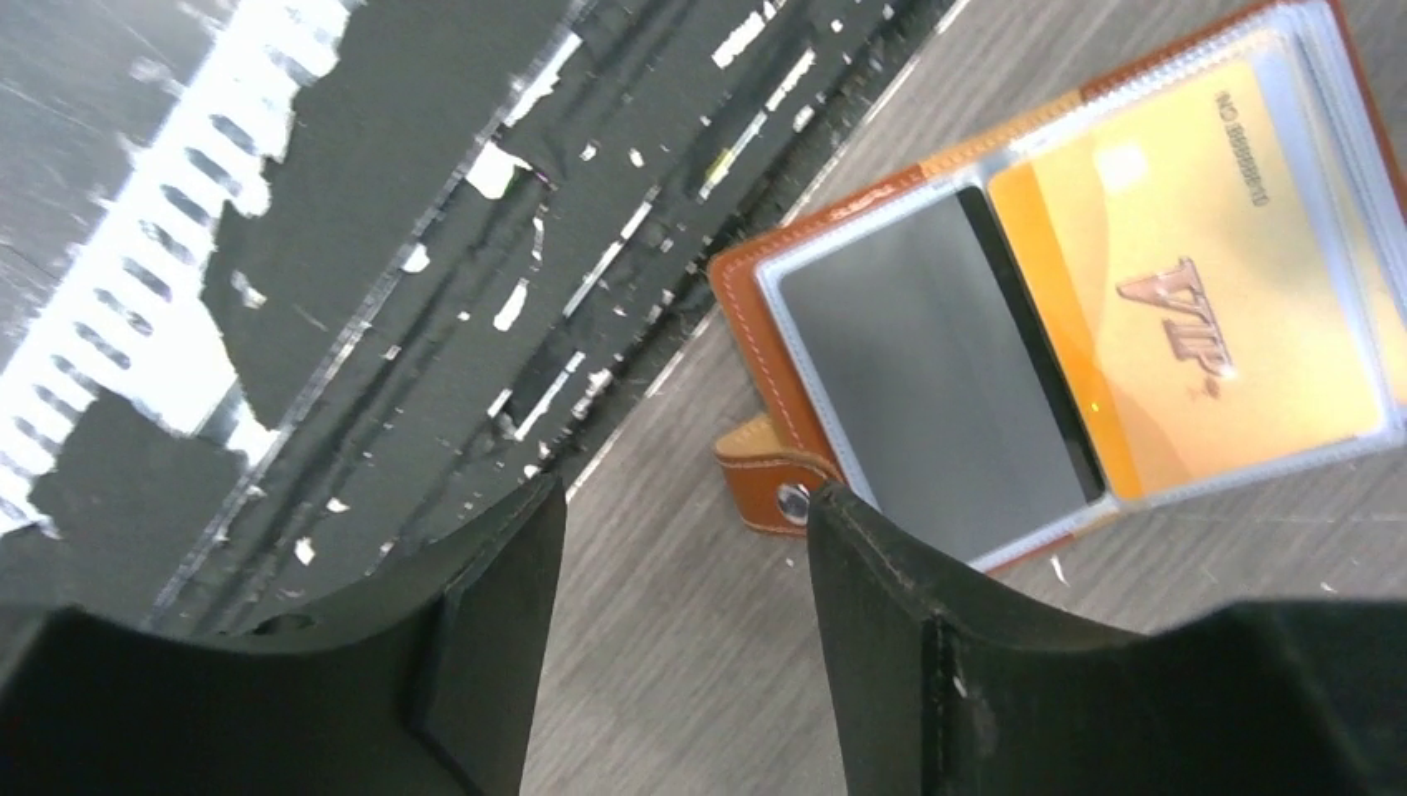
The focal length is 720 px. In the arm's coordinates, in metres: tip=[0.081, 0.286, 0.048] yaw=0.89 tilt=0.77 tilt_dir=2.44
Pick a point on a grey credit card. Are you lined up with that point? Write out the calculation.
Grey credit card: pixel (901, 305)
Spot straight below the gripper: (680, 459)
Error right in the picture ≈ 0.053 m
Error up in the picture ≈ 0.039 m
Picture right, in the arm's axes = (cos(yaw), sin(yaw)) = (cos(0.89), sin(0.89)) = (0.629, 0.777)
Picture up, in the arm's axes = (-sin(yaw), cos(yaw)) = (-0.777, 0.629)
Move = error right * picture right + error up * picture up = 0.053 * (0.629, 0.777) + 0.039 * (-0.777, 0.629) = (0.003, 0.066) m
New position = tip + move = (0.081, 0.286) + (0.003, 0.066) = (0.084, 0.352) m
Length of the move = sqrt(0.003^2 + 0.066^2) = 0.066 m
Lined up (within 0.02 m)? 0.066 >= 0.02, so no
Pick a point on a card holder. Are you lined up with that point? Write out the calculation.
Card holder: pixel (1306, 307)
Spot straight below the gripper: (680, 459)
Error right in the picture ≈ 0.135 m
Error up in the picture ≈ 0.038 m
Picture right, in the arm's axes = (cos(yaw), sin(yaw)) = (cos(0.89), sin(0.89)) = (0.629, 0.777)
Picture up, in the arm's axes = (-sin(yaw), cos(yaw)) = (-0.777, 0.629)
Move = error right * picture right + error up * picture up = 0.135 * (0.629, 0.777) + 0.038 * (-0.777, 0.629) = (0.055, 0.129) m
New position = tip + move = (0.081, 0.286) + (0.055, 0.129) = (0.136, 0.415) m
Length of the move = sqrt(0.055^2 + 0.129^2) = 0.140 m
Lined up (within 0.02 m)? 0.140 >= 0.02, so no
